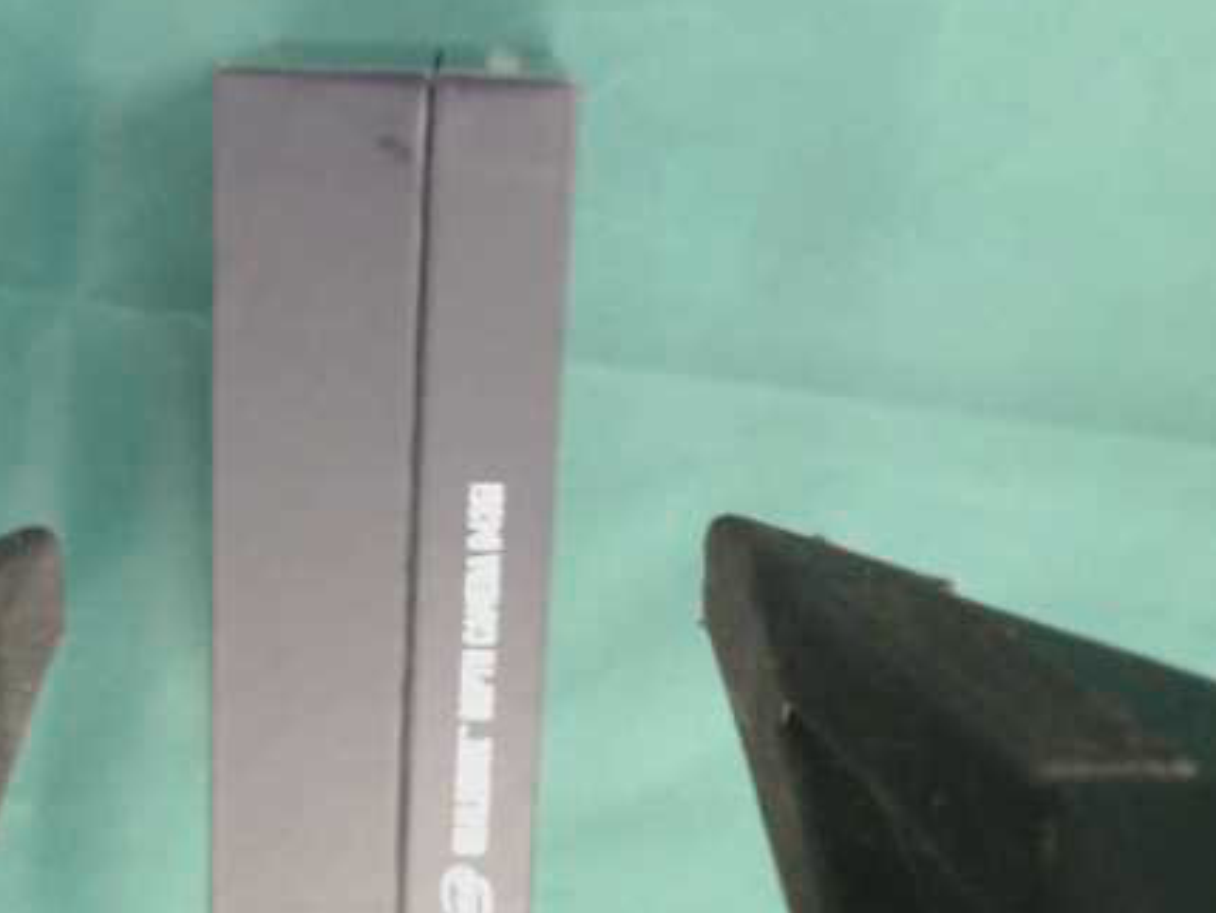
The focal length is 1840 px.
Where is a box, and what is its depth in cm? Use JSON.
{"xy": [389, 239], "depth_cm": 26.8}
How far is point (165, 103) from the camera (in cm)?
35.2
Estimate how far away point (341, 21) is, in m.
0.35
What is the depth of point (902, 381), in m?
0.36
